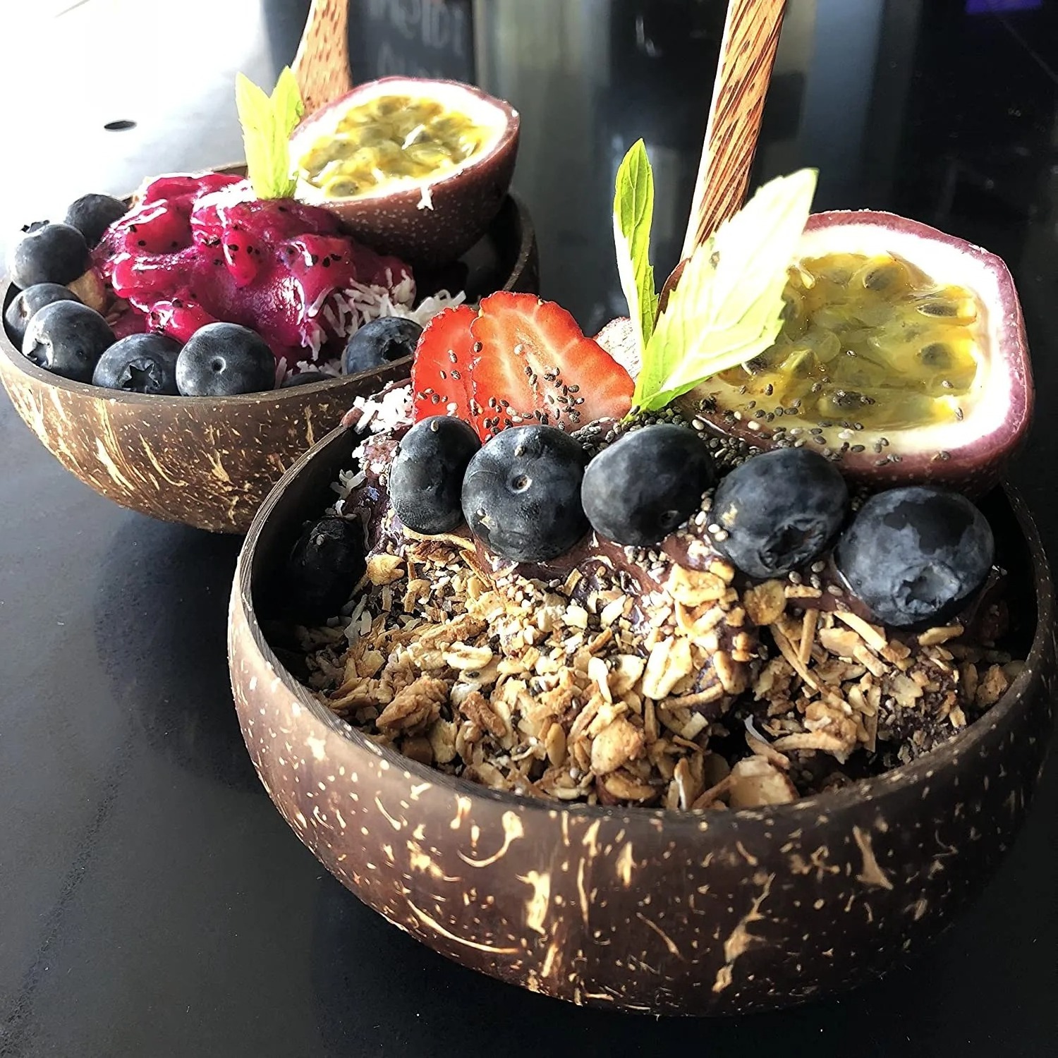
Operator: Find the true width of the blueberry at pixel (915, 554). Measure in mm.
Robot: 19 millimetres
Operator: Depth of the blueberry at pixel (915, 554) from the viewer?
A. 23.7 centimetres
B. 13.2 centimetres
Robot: A. 23.7 centimetres
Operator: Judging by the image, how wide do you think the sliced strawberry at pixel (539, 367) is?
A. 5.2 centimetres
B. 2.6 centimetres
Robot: B. 2.6 centimetres
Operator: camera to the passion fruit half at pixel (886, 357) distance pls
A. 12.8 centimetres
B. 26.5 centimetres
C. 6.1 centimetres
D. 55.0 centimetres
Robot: B. 26.5 centimetres
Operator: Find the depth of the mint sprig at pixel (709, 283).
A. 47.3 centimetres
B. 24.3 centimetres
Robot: B. 24.3 centimetres
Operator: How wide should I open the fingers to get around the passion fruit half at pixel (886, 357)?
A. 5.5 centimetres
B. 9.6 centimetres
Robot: A. 5.5 centimetres
